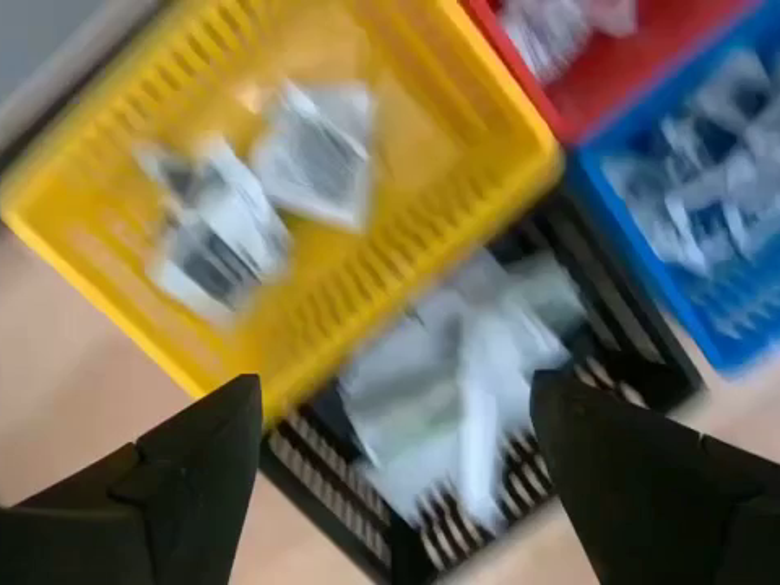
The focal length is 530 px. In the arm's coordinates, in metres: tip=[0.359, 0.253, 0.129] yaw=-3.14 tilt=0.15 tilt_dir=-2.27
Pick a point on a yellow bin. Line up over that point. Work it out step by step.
Yellow bin: at (356, 278)
Where the gripper would land: (346, 287)
Gap right in the picture ≈ 0.005 m
Gap up in the picture ≈ 0.002 m
Picture right, in the arm's axes = (cos(yaw), sin(yaw)) = (cos(-3.14), sin(-3.14)) = (-1.000, -0.002)
Picture up, in the arm's axes = (-sin(yaw), cos(yaw)) = (0.002, -1.000)
Move = gap right × picture right + gap up × picture up = 0.005 × (-1.000, -0.002) + 0.002 × (0.002, -1.000) = (-0.005, -0.002) m
Target = tip + move = (0.359, 0.253) + (-0.005, -0.002) = (0.354, 0.251) m
Length of the move = √((-0.005)² + (-0.002)²) = 0.005 m
Already lined up (within 0.02 m)? 0.005 < 0.02, so yes
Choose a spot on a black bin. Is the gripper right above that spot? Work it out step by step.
Black bin: at (472, 390)
Where the gripper would land: (346, 287)
Gap right in the picture ≈ 0.052 m
Gap up in the picture ≈ -0.043 m
Picture right, in the arm's axes = (cos(yaw), sin(yaw)) = (cos(-3.14), sin(-3.14)) = (-1.000, -0.002)
Picture up, in the arm's axes = (-sin(yaw), cos(yaw)) = (0.002, -1.000)
Move = gap right × picture right + gap up × picture up = 0.052 × (-1.000, -0.002) + (-0.043) × (0.002, -1.000) = (-0.052, 0.043) m
Target = tip + move = (0.359, 0.253) + (-0.052, 0.043) = (0.307, 0.296) m
Length of the move = √((-0.052)² + 0.043²) = 0.067 m
Lined up (within 0.02 m)? 0.067 ≥ 0.02, so no
